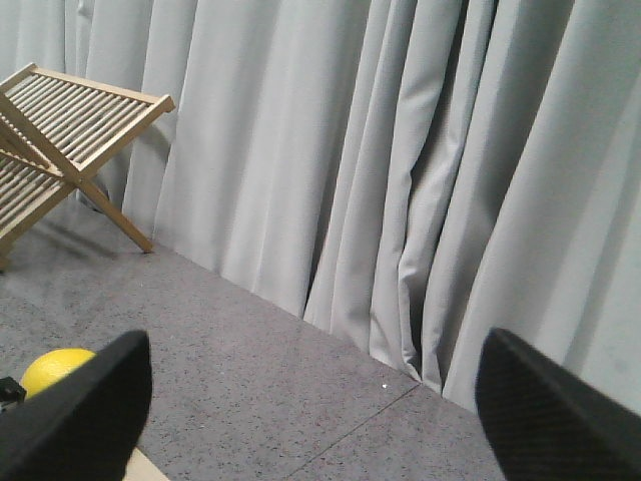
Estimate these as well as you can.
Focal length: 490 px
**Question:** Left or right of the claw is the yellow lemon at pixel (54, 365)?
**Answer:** Left.

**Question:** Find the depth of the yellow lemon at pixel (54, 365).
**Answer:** 14.7 in.

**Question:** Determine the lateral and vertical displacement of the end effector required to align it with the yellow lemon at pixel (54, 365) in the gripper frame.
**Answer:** Left by 7.9 in and down by 6.1 in.

